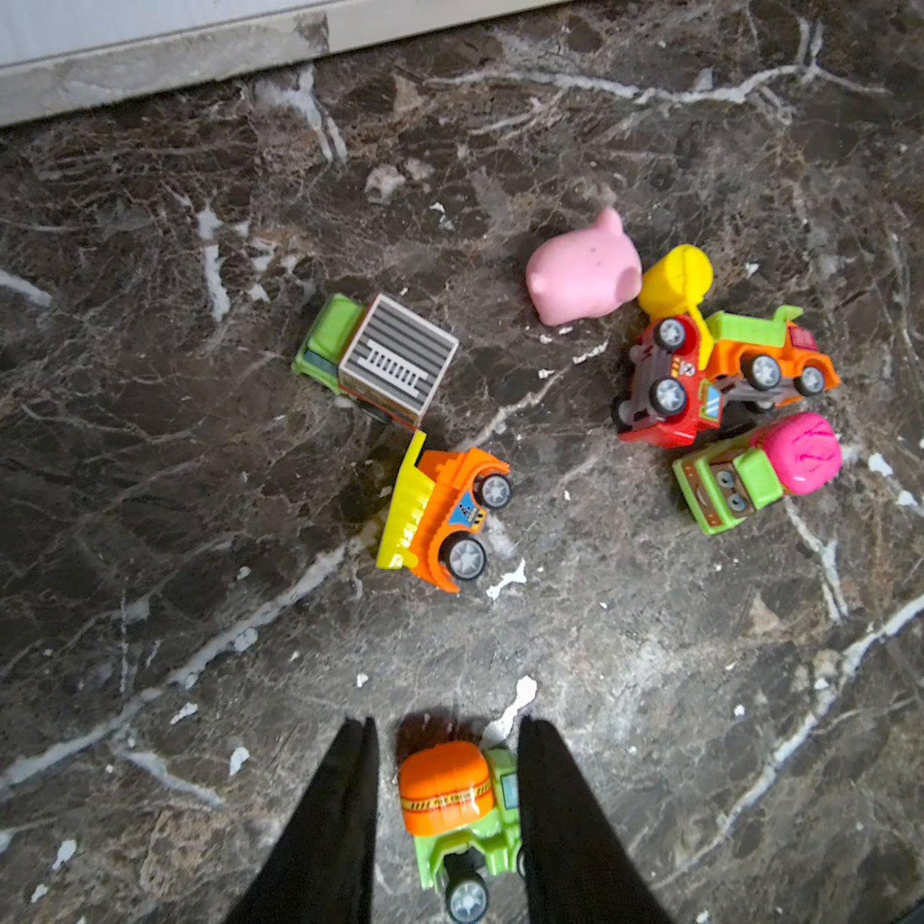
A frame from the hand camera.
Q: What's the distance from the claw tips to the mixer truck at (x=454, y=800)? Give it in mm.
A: 82mm.
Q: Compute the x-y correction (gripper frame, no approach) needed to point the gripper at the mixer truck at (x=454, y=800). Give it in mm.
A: Right: 2mm / down: 74mm.
